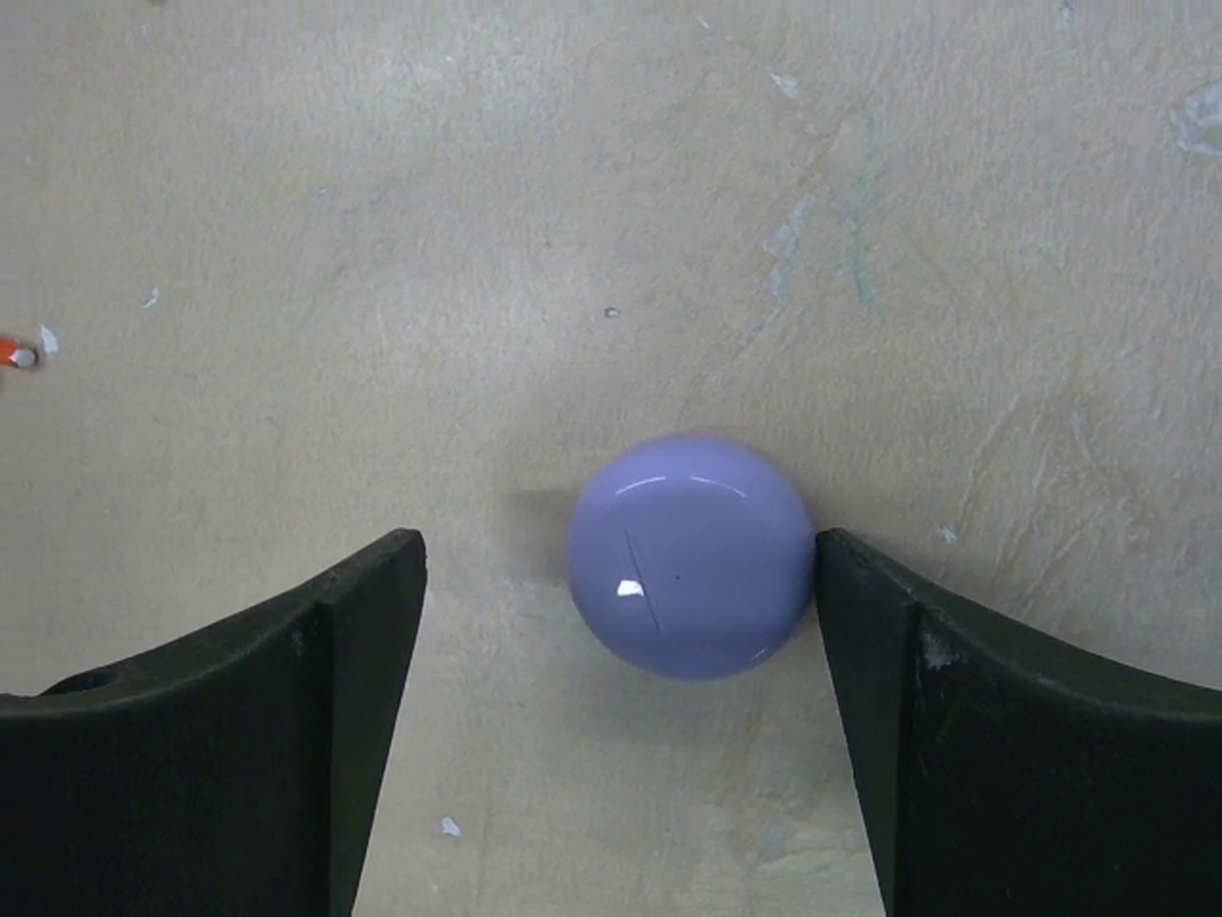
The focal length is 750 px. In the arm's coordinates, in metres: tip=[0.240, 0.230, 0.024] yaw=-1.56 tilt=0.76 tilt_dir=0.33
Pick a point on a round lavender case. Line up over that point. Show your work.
Round lavender case: pixel (690, 533)
Where the gripper would land: (618, 548)
Offset right in the picture ~ 0.015 m
Offset up in the picture ~ 0.004 m
Picture right, in the arm's axes = (cos(yaw), sin(yaw)) = (cos(-1.56), sin(-1.56)) = (0.011, -1.000)
Picture up, in the arm's axes = (-sin(yaw), cos(yaw)) = (1.000, 0.011)
Move = offset right * picture right + offset up * picture up = 0.015 * (0.011, -1.000) + 0.004 * (1.000, 0.011) = (0.004, -0.015) m
Target = tip + move = (0.240, 0.230) + (0.004, -0.015) = (0.244, 0.215) m
Distance to move = sqrt(0.004**2 + (-0.015)**2) = 0.016 m
Lined up before the move (within 0.02 m)? 0.016 < 0.02, so yes
